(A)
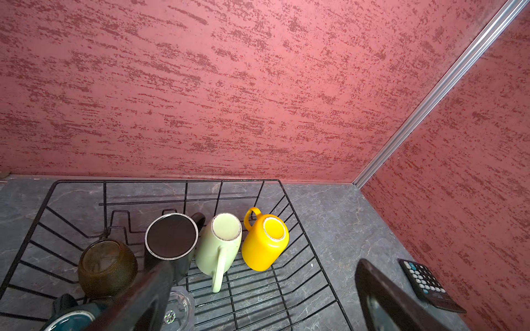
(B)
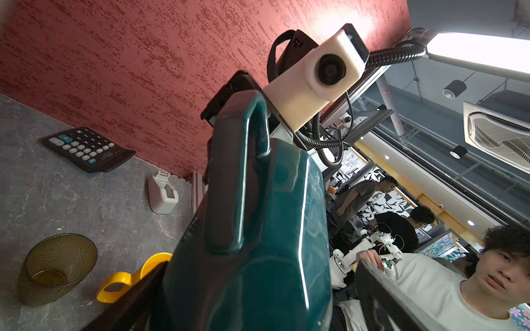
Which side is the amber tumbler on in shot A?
left

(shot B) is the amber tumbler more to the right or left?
left

